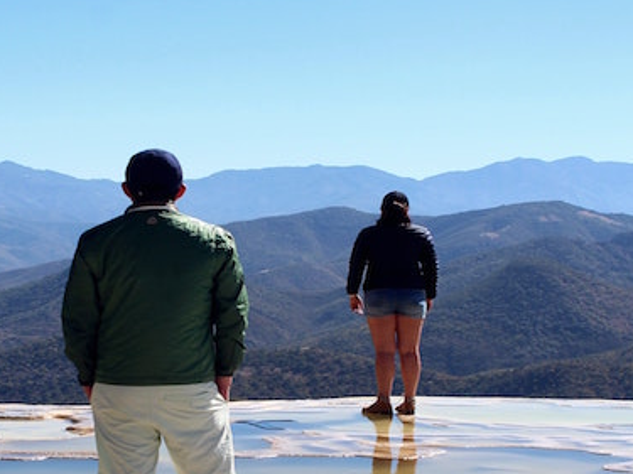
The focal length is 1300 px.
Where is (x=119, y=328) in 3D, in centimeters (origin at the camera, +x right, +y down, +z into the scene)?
(-63, 29, 410)

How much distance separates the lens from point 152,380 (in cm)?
407

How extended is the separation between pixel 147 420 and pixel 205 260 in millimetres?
544

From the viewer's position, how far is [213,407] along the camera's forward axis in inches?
163

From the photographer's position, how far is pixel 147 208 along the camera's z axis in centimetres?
414

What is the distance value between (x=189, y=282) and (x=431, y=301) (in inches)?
224

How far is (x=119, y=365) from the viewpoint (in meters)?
4.11

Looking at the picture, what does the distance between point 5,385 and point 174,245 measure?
66749 millimetres

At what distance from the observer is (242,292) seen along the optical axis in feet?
13.7

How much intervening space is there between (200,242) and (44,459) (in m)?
4.29

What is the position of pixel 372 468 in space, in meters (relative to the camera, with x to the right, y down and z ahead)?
(0.33, 1.40, 7.93)

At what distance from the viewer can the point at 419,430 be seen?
383 inches

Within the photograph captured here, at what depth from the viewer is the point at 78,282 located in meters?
4.10

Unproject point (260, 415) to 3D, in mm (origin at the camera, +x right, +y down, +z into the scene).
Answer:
(-457, 1465, 10623)

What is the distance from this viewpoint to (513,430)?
10.0 metres

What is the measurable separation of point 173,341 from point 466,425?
637cm

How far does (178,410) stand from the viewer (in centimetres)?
408
